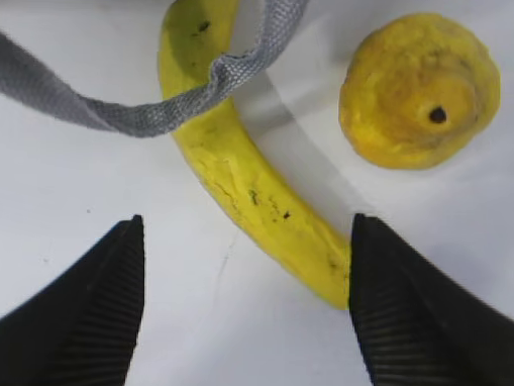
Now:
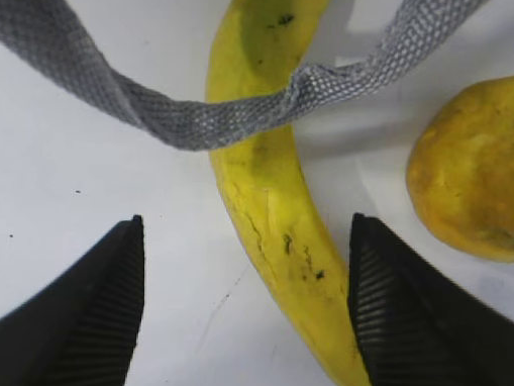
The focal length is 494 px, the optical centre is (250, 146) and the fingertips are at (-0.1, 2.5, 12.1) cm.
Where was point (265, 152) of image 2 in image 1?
[216, 131]
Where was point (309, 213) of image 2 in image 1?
[266, 169]
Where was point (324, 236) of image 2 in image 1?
[282, 184]
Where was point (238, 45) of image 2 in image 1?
[173, 56]
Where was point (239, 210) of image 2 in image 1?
[210, 181]
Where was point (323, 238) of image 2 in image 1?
[282, 186]
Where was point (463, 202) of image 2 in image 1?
[375, 127]
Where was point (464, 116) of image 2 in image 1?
[361, 63]
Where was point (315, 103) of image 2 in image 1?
[234, 83]
